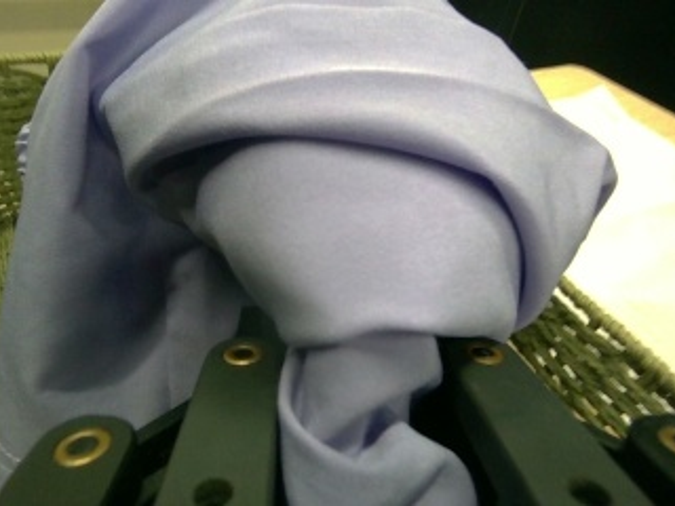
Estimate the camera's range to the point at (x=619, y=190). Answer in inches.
Approximately 18.9 in.
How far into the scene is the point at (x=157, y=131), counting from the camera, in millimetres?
Approximately 74 mm.
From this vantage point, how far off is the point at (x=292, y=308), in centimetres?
Approximately 6.9 cm.
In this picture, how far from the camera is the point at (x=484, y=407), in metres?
Approximately 0.066 m.
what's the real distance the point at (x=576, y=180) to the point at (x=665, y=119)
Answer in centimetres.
Approximately 67.6 cm.
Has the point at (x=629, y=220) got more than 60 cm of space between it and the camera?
No.
